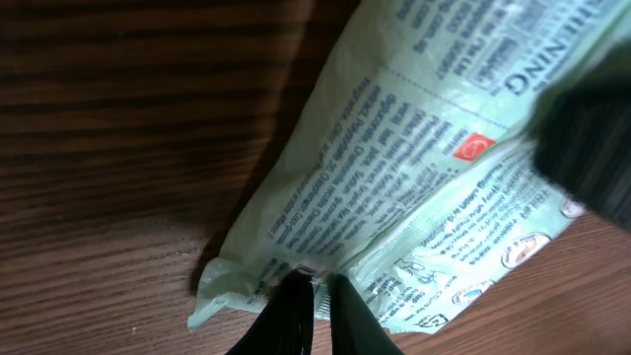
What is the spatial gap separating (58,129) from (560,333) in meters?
0.277

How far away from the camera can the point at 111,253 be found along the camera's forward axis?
8.0 centimetres

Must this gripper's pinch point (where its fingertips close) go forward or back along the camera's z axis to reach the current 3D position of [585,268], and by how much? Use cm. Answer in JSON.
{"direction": "forward", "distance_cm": 6.9}

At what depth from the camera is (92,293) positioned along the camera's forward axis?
0.278 ft

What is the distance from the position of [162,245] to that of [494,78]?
0.281 ft

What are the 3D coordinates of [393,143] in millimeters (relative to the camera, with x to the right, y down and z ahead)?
(17, -7, 69)

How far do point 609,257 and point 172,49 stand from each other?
0.718 ft

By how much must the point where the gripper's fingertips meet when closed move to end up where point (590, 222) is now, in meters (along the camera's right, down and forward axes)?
(0.122, -0.014, 0.045)

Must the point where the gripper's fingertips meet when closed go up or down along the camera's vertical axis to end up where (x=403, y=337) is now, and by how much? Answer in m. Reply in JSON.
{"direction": "down", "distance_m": 0.040}

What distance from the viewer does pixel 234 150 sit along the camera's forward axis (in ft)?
0.246

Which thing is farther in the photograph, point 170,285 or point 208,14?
point 170,285

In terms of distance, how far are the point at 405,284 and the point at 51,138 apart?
0.318 ft

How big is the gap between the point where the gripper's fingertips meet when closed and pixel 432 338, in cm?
9.6

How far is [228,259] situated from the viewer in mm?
90

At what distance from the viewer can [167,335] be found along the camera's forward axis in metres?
0.102

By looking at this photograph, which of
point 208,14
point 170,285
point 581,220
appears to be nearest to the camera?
point 208,14

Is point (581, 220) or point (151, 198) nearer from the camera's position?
point (151, 198)

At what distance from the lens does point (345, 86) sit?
67 mm

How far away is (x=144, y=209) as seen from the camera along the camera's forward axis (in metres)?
0.076

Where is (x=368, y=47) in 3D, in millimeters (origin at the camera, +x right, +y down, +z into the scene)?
(10, -25, 62)

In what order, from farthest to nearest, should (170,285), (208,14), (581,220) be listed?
(581,220) > (170,285) > (208,14)

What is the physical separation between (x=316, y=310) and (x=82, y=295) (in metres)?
0.065

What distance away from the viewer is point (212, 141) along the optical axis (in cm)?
7.2

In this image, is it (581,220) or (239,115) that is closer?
(239,115)

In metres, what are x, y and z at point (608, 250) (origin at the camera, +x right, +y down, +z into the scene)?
(0.148, 0.037, 0.161)

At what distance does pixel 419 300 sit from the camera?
10.5 centimetres

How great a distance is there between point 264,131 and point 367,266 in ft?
0.158
